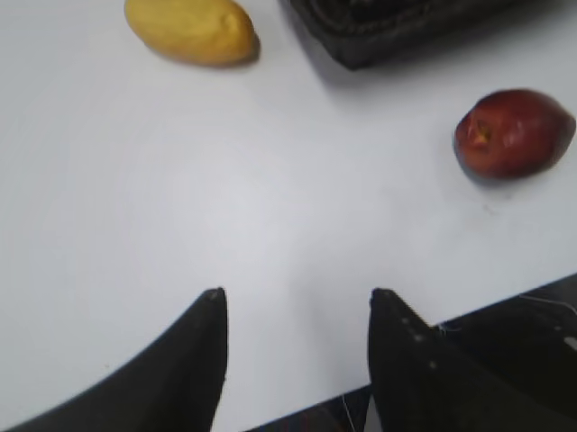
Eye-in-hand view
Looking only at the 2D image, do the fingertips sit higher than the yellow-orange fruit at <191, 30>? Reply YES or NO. NO.
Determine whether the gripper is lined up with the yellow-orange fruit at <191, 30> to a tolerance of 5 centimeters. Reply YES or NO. NO.
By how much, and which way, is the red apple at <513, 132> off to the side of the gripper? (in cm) 16.5 centimeters right.
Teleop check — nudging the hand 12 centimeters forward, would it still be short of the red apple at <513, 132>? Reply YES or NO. YES.
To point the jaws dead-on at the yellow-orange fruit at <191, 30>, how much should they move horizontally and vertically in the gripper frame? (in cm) 8.9 centimeters left and 7.3 centimeters up.
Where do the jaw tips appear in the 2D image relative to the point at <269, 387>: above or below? Above.
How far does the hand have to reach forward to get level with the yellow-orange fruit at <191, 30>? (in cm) 31.4 centimeters.
